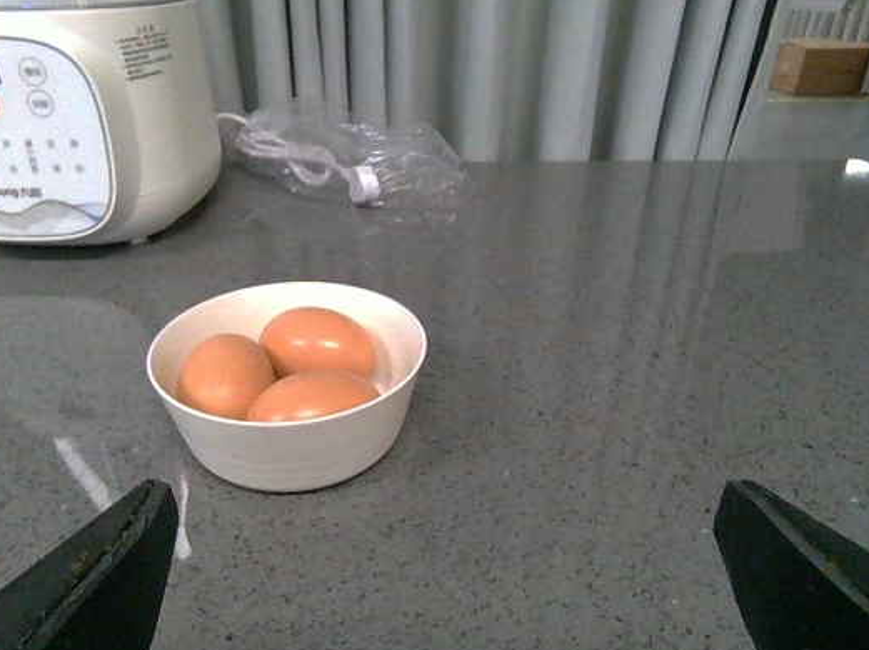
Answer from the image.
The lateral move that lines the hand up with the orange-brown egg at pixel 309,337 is 41mm left.
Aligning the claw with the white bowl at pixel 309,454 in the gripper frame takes 35mm left and 88mm down.
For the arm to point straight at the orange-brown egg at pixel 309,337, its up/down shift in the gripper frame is 77mm down.
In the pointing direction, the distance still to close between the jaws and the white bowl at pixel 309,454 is 120mm.
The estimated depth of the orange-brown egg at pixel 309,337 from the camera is 302mm.
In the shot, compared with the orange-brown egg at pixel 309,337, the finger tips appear lower.
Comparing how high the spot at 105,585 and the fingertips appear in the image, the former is lower.
